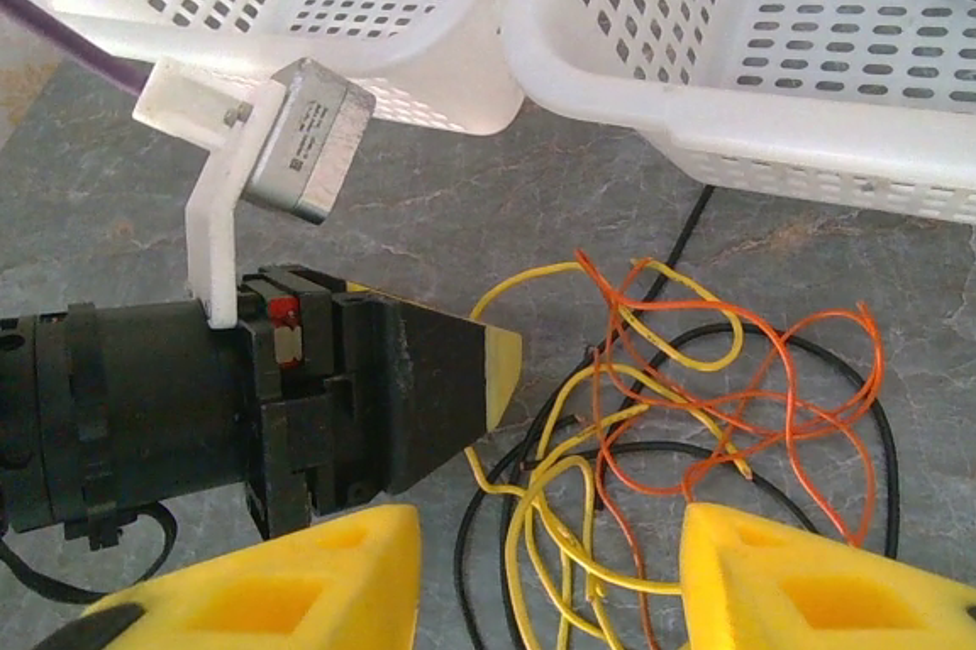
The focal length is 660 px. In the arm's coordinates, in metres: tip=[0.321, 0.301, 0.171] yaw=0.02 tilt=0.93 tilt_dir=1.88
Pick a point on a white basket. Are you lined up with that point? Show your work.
White basket: pixel (758, 27)
Where the gripper would land if lowered vertically: (711, 561)
Offset right in the picture ≈ 0.044 m
Offset up in the picture ≈ 0.211 m
Picture right, in the arm's axes = (cos(yaw), sin(yaw)) = (cos(0.02), sin(0.02)) = (1.000, 0.020)
Picture up, in the arm's axes = (-sin(yaw), cos(yaw)) = (-0.020, 1.000)
Move = offset right × picture right + offset up × picture up = 0.044 × (1.000, 0.020) + 0.211 × (-0.020, 1.000) = (0.040, 0.212) m
New position = tip + move = (0.321, 0.301) + (0.040, 0.212) = (0.361, 0.513) m
Length of the move = √(0.040² + 0.212²) = 0.216 m
Lined up (within 0.02 m)? 0.216 ≥ 0.02, so no
